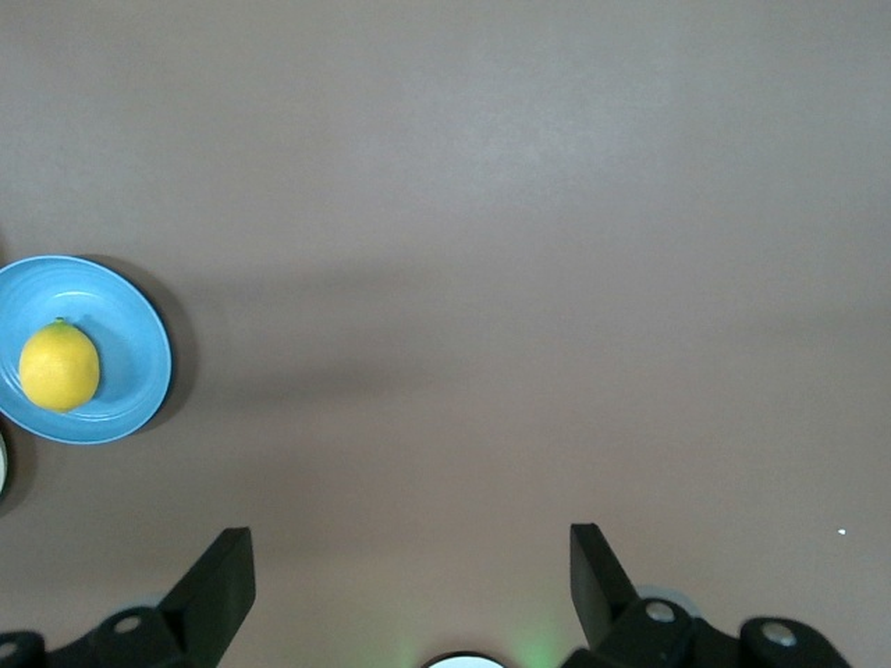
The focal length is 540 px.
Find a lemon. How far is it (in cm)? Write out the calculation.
Location: (59, 366)
Opposite edges: (37, 332), (81, 405)
Span in pixels = √((81 − 37)² + (405 − 332)²) = 85 px
Actual span ≈ 8.0 cm
Distance from the camera = focal length × actual span ÷ span in pixels = 540 × 8.0 ÷ 85 = 50.8 cm
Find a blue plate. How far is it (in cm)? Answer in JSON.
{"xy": [132, 334], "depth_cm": 55.0}
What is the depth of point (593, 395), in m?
0.595
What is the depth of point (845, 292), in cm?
57.6
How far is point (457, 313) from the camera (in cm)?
56.7
